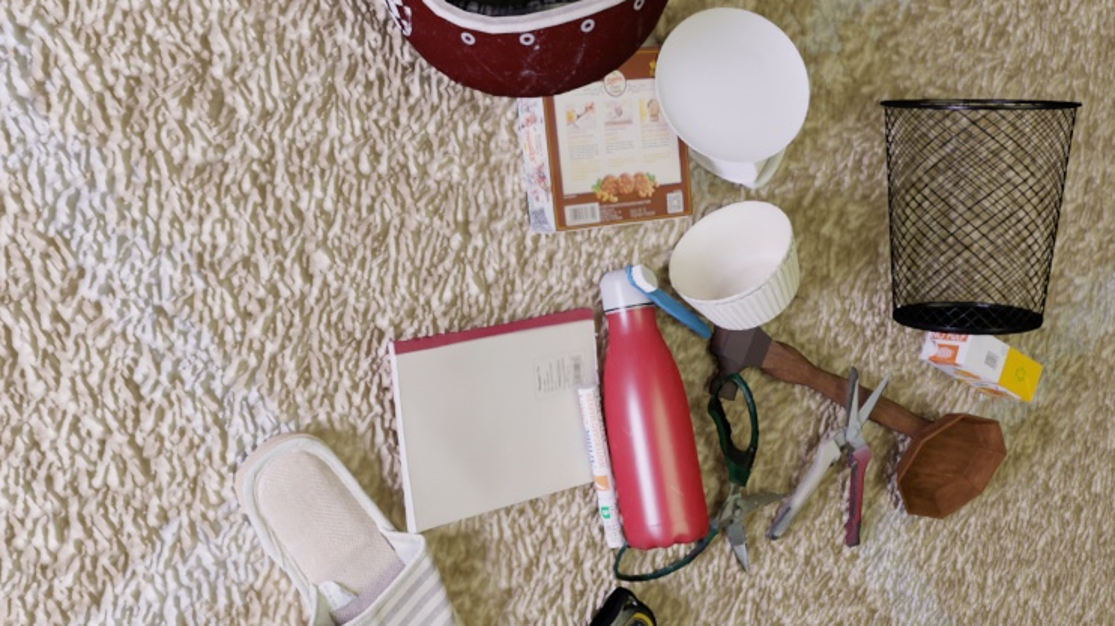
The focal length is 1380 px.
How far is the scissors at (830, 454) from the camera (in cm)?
133.6
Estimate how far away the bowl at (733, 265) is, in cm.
121.0
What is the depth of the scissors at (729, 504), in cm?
124.9
